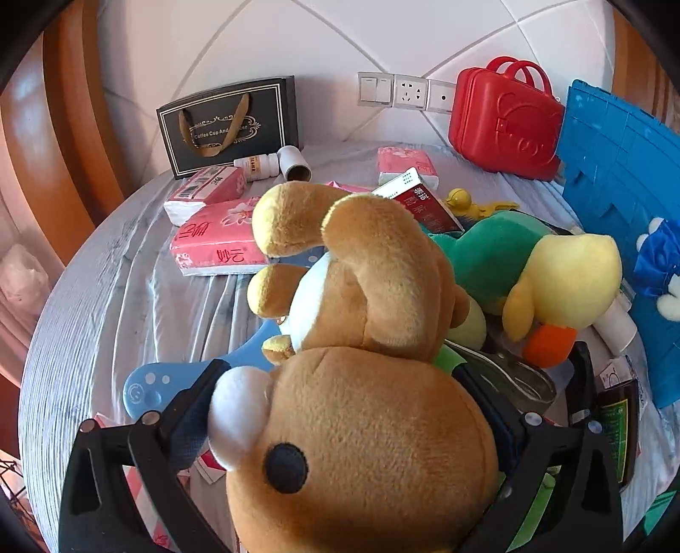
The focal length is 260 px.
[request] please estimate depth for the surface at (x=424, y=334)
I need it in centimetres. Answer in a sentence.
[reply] Its depth is about 8.1 cm.
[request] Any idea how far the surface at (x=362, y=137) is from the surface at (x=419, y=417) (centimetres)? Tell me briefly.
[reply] approx 63.9 cm
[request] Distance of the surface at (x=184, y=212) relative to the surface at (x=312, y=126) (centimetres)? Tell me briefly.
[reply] Around 37.8 cm, point to point.
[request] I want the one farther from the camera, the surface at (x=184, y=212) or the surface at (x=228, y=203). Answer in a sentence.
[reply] I think the surface at (x=184, y=212).
